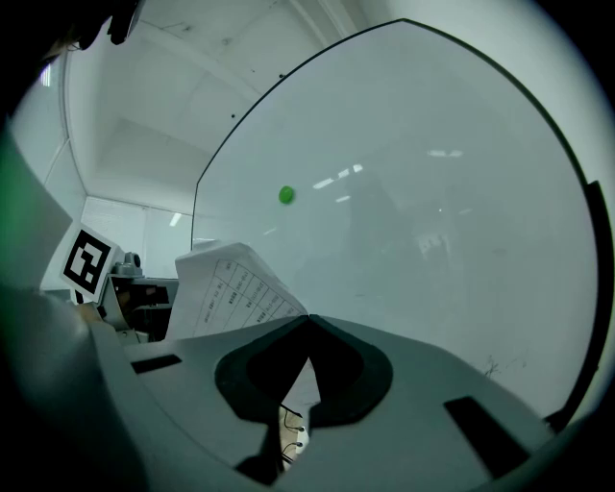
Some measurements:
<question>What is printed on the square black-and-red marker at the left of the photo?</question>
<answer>The marker is black and white, with a blocky pattern.</answer>
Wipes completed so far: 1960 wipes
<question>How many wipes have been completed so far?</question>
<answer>1960 wipes</answer>
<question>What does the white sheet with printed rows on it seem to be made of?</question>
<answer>Paper</answer>
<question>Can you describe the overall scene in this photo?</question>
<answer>A wide fisheye view from a gripper camera shows a large whiteboard with a small round green object on it. A sheet of printed paper and a square patterned marker are toward the left. The room has pale walls and a white ceiling, and the gripper fills the bottom of the view.</answer>
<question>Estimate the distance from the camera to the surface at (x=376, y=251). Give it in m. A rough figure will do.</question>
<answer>It's about 0.15 m away.</answer>
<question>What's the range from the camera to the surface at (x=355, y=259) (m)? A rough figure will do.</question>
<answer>It's about 0.16 m away.</answer>
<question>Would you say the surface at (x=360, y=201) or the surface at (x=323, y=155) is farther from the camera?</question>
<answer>Probably the surface at (x=323, y=155).</answer>
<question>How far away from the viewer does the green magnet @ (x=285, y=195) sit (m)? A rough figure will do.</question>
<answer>The depth is 0.23 m.</answer>
